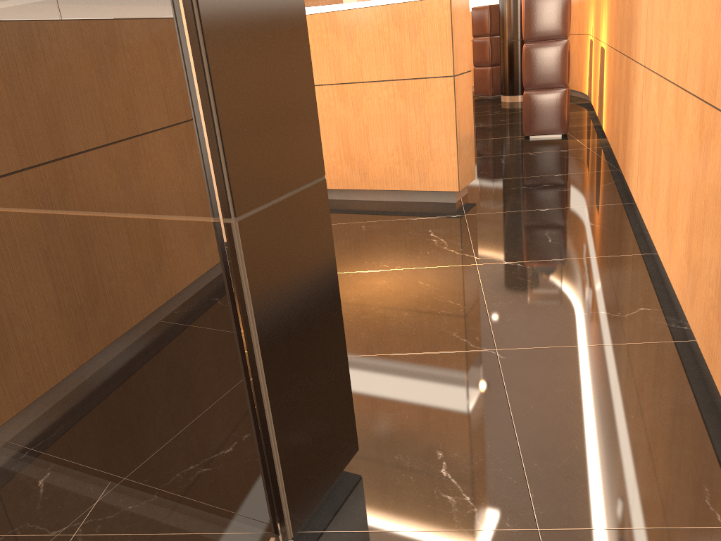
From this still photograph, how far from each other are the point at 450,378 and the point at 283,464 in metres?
1.00

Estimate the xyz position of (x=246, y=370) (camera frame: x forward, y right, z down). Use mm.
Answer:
(1458, -265, 233)

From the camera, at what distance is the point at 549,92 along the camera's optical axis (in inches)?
263

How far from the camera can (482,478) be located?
6.15 ft

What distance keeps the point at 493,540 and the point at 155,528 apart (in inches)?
36.4

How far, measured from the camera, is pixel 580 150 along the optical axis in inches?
240

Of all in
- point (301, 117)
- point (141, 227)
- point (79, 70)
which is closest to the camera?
point (79, 70)

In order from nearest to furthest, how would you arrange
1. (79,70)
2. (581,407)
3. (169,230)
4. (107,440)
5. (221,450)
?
(79,70) → (107,440) → (169,230) → (221,450) → (581,407)

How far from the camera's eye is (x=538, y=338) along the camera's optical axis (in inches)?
104

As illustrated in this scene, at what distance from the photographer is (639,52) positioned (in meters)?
3.83

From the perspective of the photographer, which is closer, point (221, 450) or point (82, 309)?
point (82, 309)

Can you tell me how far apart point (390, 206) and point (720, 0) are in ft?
9.98

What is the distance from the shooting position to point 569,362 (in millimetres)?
2443

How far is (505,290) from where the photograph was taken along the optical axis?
3146 mm

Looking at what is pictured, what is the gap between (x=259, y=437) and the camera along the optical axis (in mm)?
1525

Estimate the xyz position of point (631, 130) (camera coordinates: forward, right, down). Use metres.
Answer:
(4.17, 1.81, -0.93)

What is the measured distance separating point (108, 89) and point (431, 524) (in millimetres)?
1364

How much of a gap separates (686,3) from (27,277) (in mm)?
2659

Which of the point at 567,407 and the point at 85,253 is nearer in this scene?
the point at 85,253

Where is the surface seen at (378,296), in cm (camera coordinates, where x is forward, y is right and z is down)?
(323, 9, 14)

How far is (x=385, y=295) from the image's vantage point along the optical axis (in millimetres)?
3241

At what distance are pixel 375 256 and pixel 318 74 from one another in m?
1.80
